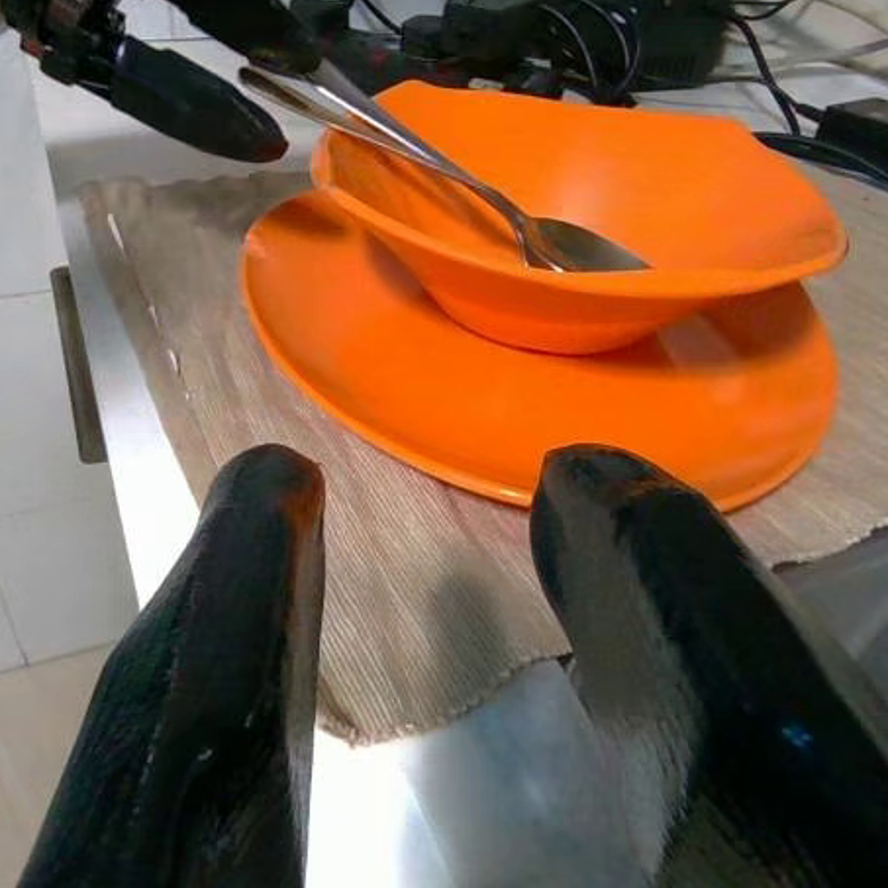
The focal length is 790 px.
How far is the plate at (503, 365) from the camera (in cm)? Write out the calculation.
Real size ≈ 19.0 cm
Edge pixels: (251, 317), (827, 427)
Size in the image = sqrt((827 - 251)^2 + (427 - 317)^2) = 586 px
Distance = focal length * real size / size in the image = 790 * 19.0 / 586 = 25.6 cm
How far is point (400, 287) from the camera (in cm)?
30.7
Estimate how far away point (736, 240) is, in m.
0.291
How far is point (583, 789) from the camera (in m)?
0.151
